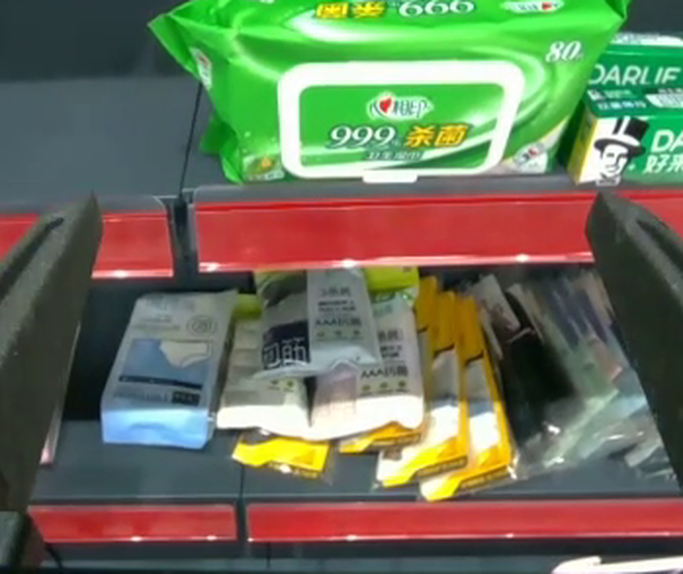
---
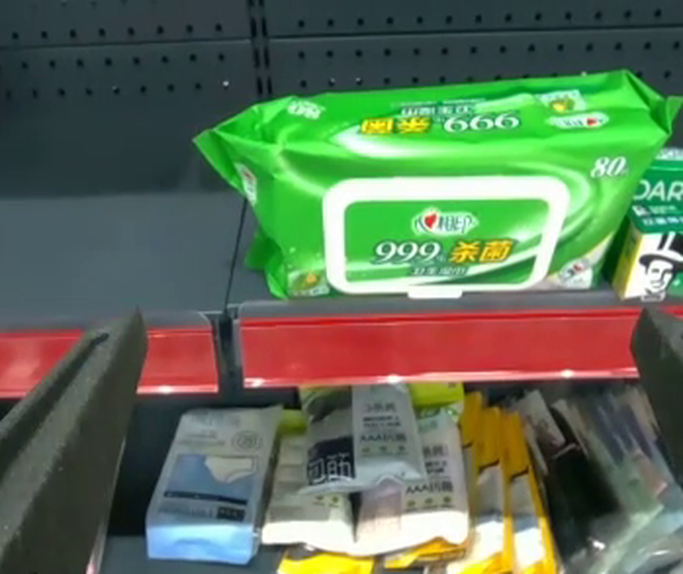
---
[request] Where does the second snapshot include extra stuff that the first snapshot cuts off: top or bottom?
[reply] top
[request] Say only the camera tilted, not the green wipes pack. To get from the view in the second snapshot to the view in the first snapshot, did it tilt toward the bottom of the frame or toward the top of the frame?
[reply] toward the bottom of the frame
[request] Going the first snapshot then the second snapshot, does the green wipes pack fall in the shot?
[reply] yes
